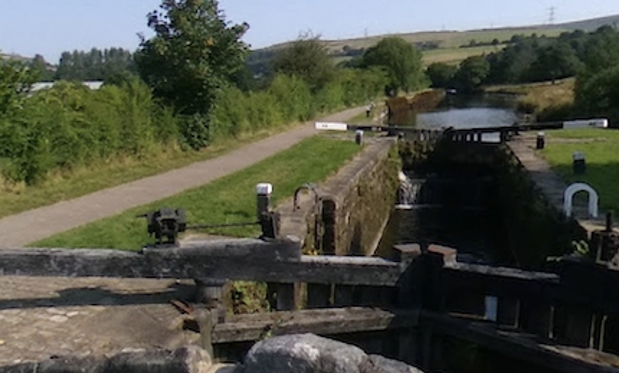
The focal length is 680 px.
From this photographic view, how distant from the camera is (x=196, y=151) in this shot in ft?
60.1

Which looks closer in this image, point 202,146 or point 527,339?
point 527,339

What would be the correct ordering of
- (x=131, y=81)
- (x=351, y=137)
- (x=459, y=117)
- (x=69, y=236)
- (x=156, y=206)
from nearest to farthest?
1. (x=69, y=236)
2. (x=156, y=206)
3. (x=131, y=81)
4. (x=351, y=137)
5. (x=459, y=117)

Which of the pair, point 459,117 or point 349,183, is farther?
point 459,117

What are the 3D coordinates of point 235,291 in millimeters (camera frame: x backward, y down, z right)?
(-6114, 957, -676)

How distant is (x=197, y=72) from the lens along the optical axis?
18.3 meters

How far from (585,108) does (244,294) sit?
29.5 m

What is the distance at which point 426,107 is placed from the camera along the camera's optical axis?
54.4m

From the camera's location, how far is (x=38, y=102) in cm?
1291

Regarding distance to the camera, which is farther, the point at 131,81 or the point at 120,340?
the point at 131,81

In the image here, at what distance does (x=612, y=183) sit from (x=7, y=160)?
1017 centimetres

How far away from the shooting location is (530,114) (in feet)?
134

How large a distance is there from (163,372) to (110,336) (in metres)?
2.36

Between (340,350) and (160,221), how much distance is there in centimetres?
311

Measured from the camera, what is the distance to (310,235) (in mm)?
9104

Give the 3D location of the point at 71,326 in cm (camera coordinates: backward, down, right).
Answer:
(-503, 106, -182)

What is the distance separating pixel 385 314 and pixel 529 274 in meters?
1.19

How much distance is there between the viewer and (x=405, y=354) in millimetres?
5906

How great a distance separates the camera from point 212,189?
38.2 feet

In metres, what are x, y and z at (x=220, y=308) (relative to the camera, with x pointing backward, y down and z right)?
(-5.42, 0.99, -0.72)

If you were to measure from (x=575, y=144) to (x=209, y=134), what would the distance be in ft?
31.5

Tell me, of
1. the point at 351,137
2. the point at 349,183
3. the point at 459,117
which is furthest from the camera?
the point at 459,117

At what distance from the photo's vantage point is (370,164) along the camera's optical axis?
1567 centimetres
